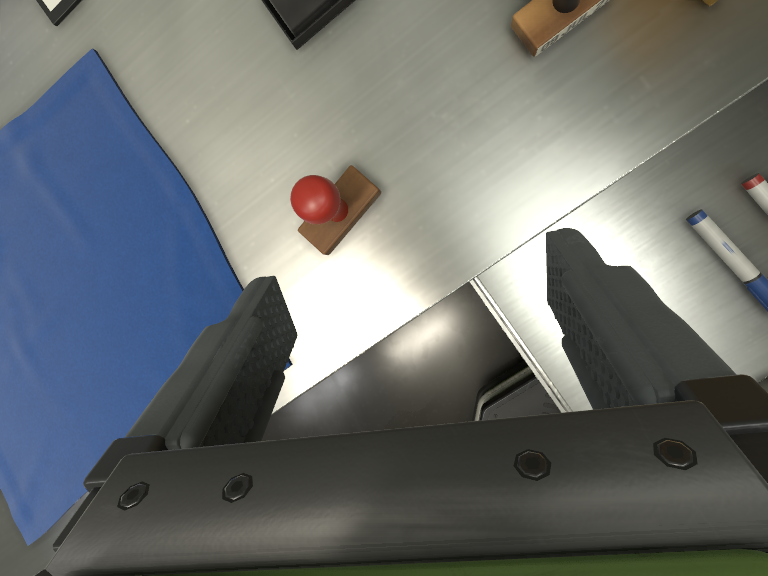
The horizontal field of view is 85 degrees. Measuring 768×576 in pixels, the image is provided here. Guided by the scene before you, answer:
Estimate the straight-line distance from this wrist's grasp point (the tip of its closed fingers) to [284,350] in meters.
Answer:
0.051

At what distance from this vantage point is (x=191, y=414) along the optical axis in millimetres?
96

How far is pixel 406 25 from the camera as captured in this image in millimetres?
321

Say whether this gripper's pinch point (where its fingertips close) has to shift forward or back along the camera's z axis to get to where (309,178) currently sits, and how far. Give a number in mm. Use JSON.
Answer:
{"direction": "forward", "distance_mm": 107}

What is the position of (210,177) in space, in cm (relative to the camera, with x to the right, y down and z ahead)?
(-14.7, -9.3, 35.5)

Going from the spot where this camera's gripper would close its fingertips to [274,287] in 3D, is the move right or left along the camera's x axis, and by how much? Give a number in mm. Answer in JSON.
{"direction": "left", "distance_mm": 49}

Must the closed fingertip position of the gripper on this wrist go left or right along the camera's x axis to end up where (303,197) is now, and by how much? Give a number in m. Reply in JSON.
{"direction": "left", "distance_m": 0.059}

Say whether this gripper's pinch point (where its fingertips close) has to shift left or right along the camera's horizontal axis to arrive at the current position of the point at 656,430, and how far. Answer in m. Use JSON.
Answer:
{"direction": "right", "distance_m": 0.028}

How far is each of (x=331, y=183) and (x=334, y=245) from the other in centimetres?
6.9

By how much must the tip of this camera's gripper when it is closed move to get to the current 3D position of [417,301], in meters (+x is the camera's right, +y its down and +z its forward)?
(0.017, 0.011, 0.176)

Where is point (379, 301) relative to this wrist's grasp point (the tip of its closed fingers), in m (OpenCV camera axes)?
(-0.013, 0.011, 0.181)

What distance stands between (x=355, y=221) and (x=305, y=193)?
0.236ft

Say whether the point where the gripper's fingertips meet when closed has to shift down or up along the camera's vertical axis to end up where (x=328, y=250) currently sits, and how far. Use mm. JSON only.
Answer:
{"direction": "up", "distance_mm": 29}

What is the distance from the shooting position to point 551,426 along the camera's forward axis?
6.1 centimetres

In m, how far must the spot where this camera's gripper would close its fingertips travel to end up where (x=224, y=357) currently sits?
0.069

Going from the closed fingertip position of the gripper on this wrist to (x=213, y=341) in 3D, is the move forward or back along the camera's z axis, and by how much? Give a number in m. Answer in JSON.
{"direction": "back", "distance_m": 0.033}

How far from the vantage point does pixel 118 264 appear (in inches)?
14.54

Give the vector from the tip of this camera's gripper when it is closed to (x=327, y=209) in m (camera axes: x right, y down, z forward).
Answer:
(-0.045, -0.049, 0.108)

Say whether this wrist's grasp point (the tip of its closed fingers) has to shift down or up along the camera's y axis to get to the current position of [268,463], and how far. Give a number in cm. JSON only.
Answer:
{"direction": "down", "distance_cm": 2.8}

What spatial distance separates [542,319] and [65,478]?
20.02 inches
